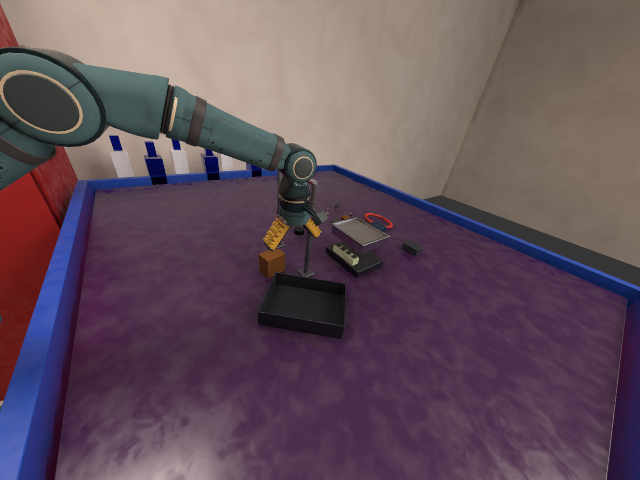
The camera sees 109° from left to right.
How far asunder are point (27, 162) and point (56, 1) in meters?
1.736

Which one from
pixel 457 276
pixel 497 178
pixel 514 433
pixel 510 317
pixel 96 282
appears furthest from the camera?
pixel 497 178

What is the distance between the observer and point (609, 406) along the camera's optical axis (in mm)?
514

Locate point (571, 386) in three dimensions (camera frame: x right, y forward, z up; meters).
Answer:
(0.603, 0.545, -0.351)

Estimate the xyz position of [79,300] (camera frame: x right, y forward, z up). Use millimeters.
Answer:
(-689, 651, -173)

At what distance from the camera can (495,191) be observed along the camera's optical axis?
13.756 feet

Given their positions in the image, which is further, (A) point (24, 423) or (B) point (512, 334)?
(B) point (512, 334)

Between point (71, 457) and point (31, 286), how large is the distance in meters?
1.081

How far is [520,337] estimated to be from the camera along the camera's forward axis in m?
0.656

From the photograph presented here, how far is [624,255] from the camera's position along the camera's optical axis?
3.185m

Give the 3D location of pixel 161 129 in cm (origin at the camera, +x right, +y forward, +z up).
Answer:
(-22.8, 32.8, 15.9)

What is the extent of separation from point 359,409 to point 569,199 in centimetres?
490.2

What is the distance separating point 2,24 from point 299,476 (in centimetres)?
188.8

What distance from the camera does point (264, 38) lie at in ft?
5.778

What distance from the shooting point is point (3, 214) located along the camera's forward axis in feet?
2.764

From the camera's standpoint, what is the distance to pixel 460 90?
359.5 centimetres

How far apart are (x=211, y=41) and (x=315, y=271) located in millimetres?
1845

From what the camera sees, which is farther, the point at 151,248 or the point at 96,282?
the point at 151,248

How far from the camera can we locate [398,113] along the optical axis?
3.017 m

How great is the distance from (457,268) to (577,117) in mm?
4289

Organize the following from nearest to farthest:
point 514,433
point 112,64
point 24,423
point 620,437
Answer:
point 24,423
point 514,433
point 620,437
point 112,64

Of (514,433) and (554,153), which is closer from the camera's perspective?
(514,433)

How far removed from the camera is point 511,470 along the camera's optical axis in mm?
399
